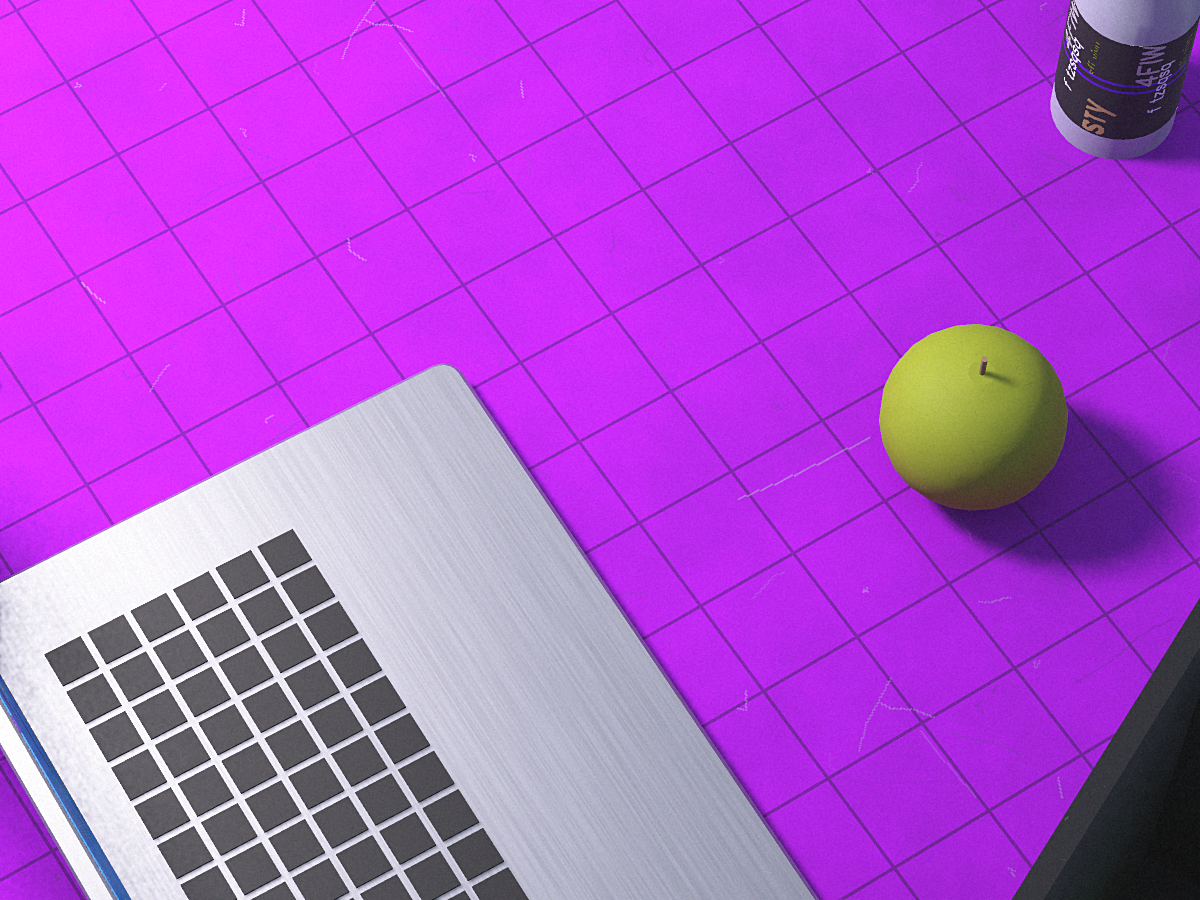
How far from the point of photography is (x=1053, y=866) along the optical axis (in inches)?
49.39

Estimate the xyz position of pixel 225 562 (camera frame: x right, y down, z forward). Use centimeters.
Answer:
(-14.9, 4.5, 154.2)

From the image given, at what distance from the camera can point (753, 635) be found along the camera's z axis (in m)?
1.543

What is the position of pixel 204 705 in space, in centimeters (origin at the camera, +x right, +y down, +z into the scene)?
(-15.4, 10.0, 150.9)

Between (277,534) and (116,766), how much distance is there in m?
0.118

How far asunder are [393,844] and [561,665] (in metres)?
0.101

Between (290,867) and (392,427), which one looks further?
(392,427)

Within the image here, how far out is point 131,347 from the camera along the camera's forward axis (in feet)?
5.268

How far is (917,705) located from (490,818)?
0.177m

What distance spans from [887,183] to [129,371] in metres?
0.332

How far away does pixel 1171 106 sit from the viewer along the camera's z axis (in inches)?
64.66

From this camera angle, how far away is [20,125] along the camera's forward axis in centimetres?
166.1

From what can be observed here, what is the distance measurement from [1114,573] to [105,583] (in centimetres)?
40.4

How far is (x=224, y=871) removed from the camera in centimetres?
147.5

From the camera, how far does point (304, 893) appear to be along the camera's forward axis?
1470mm

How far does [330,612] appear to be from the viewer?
1530 mm

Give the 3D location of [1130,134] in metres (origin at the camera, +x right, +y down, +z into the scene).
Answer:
(0.225, -0.134, 1.644)

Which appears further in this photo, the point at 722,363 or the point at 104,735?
the point at 722,363

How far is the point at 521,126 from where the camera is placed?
166.4cm

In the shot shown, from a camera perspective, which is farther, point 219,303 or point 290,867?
point 219,303

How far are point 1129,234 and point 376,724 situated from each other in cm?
39.3
